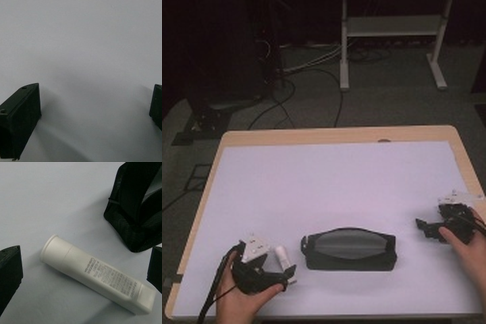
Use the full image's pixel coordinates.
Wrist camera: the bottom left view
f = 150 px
The real-world width of the white tube seen at (98, 277) is close to 2.2 centimeters.
The white tube seen at (98, 277) lies at roughly 10.9 centimeters from the camera.
From one end to the other, the white tube seen at (98, 277) is roughly 9.1 centimeters.
